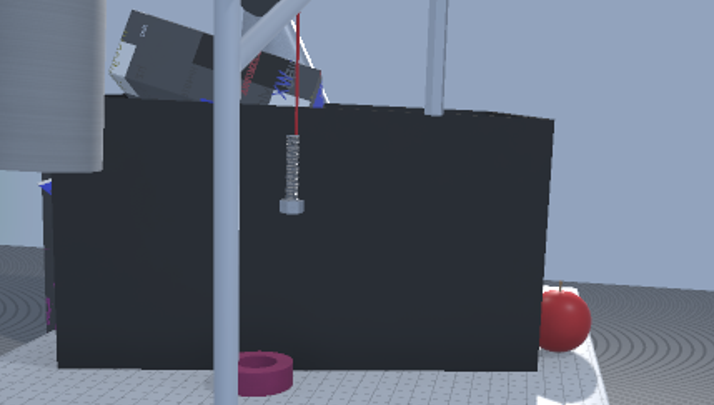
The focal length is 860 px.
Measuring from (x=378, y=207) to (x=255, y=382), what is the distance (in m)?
0.172

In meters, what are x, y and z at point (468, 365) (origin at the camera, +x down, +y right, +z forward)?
(0.142, 0.096, 0.733)

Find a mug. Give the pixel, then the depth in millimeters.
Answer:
[7,35], 404 millimeters

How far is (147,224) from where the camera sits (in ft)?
2.339

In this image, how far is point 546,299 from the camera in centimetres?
78.1

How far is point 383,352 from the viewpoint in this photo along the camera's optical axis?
730 millimetres

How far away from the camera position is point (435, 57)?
332 millimetres

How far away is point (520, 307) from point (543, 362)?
0.233 feet

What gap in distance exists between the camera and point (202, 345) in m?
0.726

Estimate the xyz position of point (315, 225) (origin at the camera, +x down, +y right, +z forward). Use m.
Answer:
(0.019, -0.034, 0.715)

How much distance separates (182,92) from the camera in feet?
2.506

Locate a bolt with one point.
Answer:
(292, 179)

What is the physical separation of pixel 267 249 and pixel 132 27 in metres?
0.228

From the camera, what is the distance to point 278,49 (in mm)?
1051

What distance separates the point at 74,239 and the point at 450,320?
0.311 m

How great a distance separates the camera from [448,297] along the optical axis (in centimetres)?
72.5
